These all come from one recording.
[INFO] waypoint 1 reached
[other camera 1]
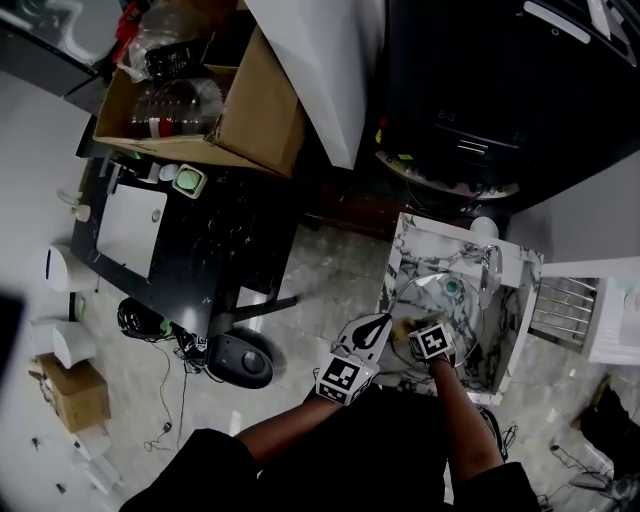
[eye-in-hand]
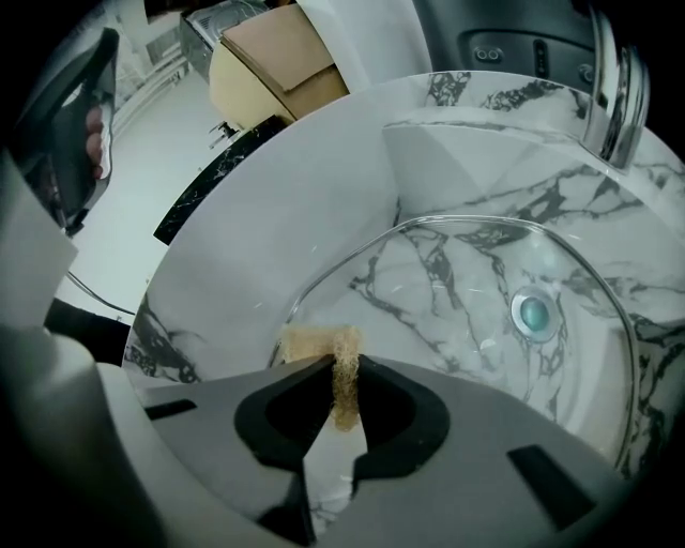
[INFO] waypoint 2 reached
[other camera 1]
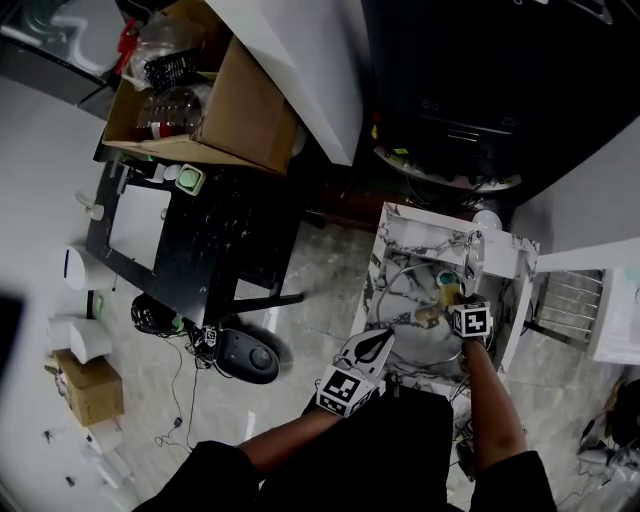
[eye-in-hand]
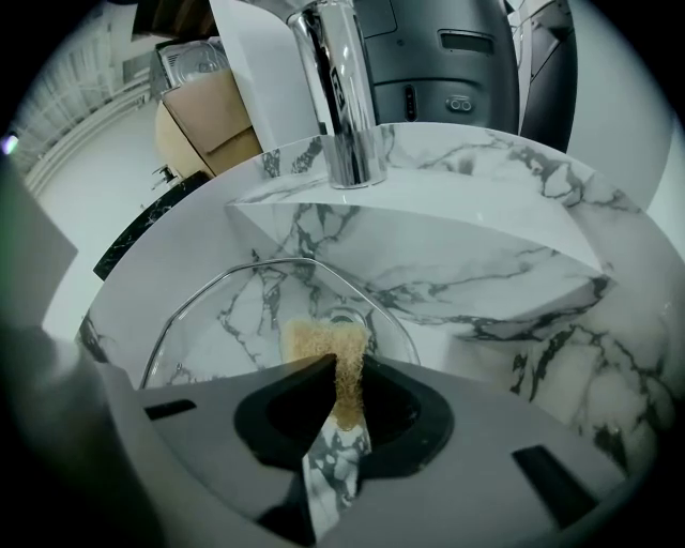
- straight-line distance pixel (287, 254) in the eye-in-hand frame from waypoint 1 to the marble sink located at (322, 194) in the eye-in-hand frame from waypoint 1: 2.3 in
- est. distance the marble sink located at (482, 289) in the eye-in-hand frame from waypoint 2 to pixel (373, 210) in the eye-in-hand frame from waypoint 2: 3.5 in
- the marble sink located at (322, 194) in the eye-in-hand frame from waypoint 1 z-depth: 4.9 in
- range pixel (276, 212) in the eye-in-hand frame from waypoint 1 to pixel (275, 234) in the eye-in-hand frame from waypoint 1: 0.7 in
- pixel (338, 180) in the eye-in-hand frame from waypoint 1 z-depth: 5.0 in
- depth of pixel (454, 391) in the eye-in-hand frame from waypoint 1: 2.1 in
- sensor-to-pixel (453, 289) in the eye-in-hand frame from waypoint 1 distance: 5.9 in
